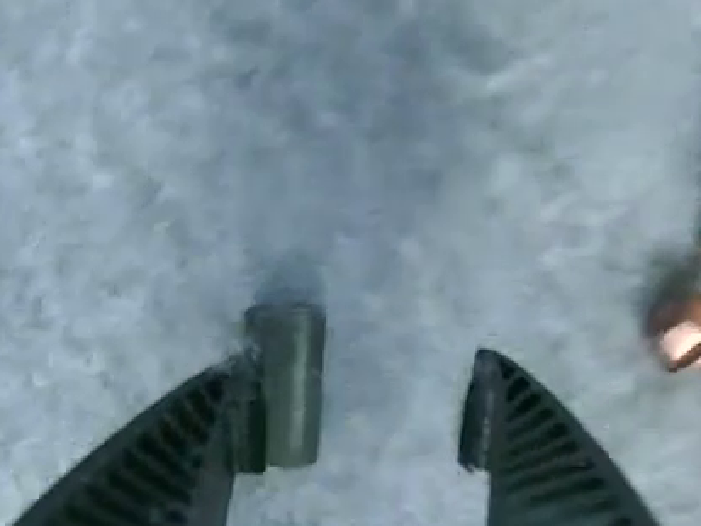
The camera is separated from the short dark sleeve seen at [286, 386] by 16.7 cm.
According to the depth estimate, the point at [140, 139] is 17.7 cm from the camera.
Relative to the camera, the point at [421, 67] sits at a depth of 17.8 cm.
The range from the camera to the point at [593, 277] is 17.9 cm.
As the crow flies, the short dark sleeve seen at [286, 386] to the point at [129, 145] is 6.7 cm.
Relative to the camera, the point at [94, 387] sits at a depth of 17.8 cm.
